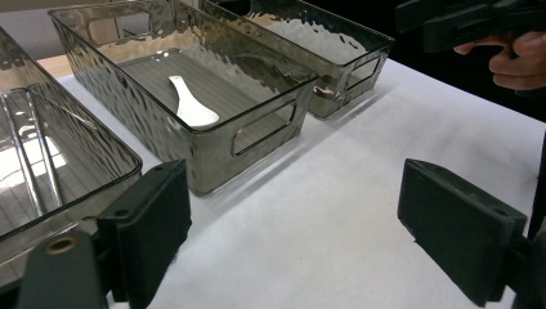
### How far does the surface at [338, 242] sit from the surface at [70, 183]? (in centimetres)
~23.1 centimetres.

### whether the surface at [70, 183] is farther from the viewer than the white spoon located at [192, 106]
No.

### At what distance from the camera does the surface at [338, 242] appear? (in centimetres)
~23.5 centimetres.

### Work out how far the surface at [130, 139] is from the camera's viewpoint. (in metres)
~0.282 metres.

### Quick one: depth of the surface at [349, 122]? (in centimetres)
~36.3 centimetres.

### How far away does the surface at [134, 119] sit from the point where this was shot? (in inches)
~10.4 inches.

